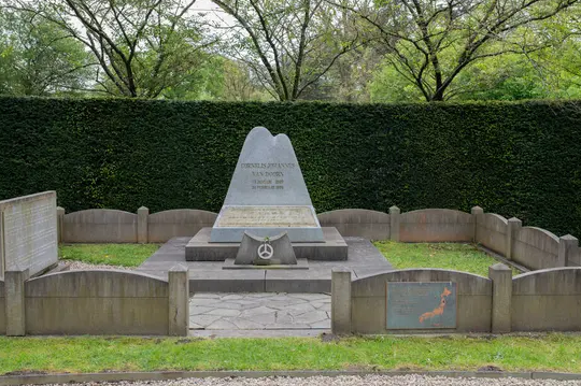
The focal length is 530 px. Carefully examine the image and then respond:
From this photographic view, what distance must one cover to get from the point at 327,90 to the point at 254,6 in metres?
14.3

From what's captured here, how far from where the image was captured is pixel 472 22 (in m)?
17.3

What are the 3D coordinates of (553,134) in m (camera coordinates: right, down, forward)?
(7.42, -1.64, 14.95)

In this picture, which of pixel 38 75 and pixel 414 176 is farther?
pixel 38 75

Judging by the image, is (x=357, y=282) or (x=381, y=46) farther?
(x=381, y=46)

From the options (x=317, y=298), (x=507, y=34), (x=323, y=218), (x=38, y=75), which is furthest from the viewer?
(x=38, y=75)

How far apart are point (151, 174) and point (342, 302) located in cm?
1002

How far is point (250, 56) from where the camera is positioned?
2195 centimetres

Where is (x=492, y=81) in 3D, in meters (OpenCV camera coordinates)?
(8.37, -4.64, 21.97)

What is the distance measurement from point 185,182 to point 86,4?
319 inches

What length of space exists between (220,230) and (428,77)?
1647 cm

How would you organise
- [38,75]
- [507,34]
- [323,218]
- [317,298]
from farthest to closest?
[38,75] → [507,34] → [323,218] → [317,298]

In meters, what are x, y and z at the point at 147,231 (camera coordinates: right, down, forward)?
(-3.96, 1.08, 14.80)

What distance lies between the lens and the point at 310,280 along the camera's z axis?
9.77 m

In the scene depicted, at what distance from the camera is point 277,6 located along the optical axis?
19231 millimetres

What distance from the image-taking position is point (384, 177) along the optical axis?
15930 millimetres

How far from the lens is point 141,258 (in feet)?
42.1

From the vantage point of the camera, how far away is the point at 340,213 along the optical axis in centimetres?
1489

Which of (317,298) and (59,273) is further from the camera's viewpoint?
(317,298)

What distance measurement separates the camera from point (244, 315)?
830cm

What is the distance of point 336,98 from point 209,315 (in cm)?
2637

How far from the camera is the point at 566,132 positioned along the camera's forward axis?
48.6ft

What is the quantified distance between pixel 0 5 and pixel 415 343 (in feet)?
61.0
